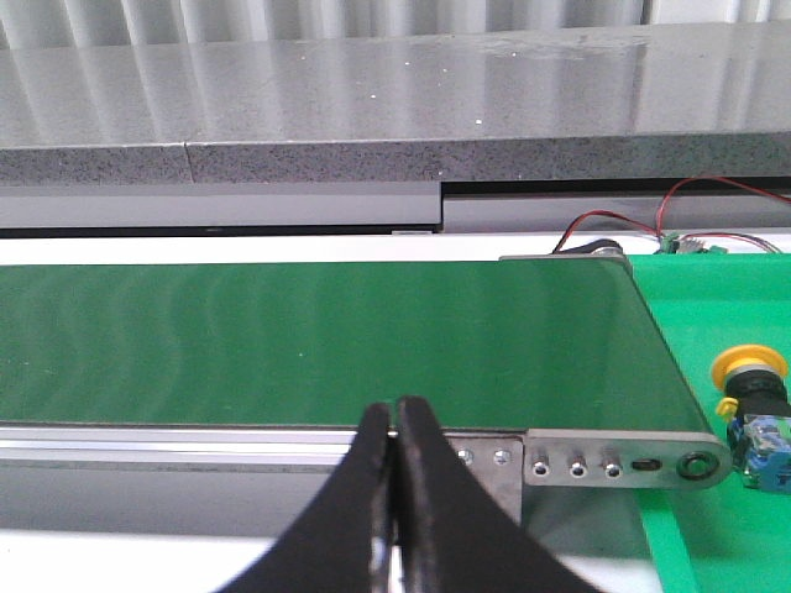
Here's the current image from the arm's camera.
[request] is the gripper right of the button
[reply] no
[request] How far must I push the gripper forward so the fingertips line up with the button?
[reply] 169 mm
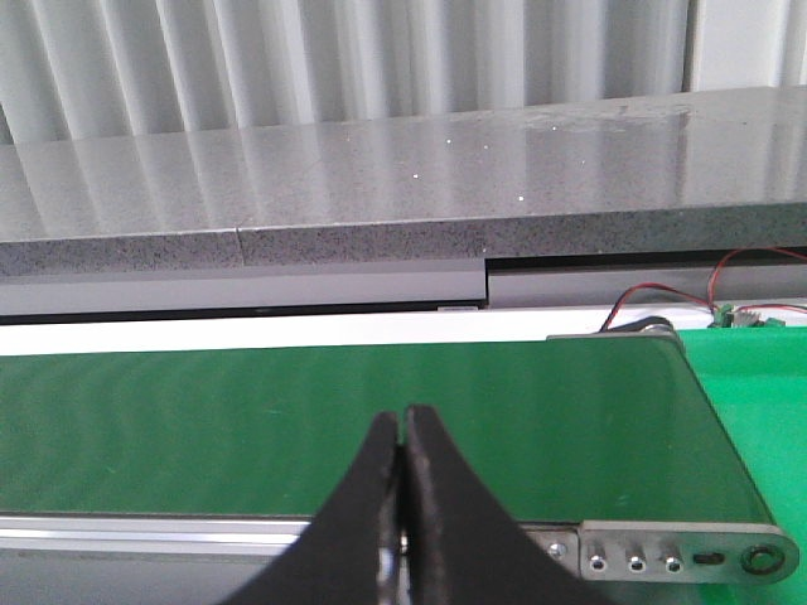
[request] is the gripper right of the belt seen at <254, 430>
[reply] yes
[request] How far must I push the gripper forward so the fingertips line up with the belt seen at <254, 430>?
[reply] 187 mm
